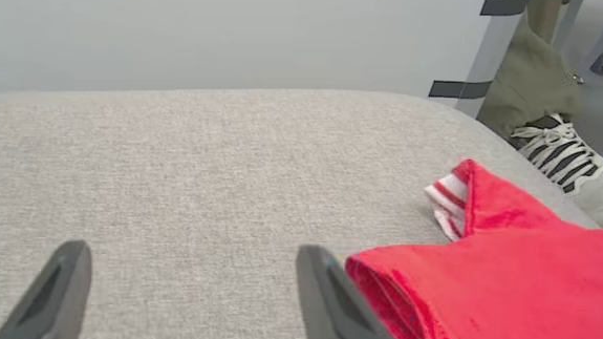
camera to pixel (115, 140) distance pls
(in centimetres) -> approximately 30.9 centimetres
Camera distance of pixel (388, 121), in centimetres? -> approximately 40.2 centimetres
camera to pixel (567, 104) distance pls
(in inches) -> approximately 33.8 inches
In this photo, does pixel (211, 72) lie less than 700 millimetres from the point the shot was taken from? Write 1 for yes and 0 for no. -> 1
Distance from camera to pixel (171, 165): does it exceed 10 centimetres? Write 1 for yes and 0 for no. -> 1
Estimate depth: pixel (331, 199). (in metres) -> approximately 0.295 metres
